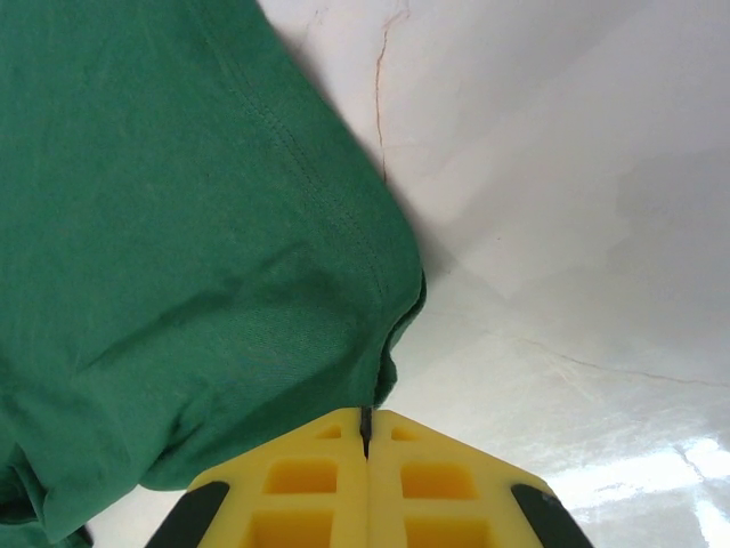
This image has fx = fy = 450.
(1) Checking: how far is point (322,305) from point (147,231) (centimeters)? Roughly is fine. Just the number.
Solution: 11
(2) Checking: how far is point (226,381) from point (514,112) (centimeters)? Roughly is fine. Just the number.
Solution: 15
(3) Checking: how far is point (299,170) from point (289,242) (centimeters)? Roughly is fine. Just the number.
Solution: 3
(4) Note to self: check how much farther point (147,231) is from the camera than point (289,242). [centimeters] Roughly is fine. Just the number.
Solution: 5
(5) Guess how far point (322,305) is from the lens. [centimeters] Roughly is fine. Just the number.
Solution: 16
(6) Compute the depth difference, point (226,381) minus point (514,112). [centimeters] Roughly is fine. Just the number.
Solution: 7
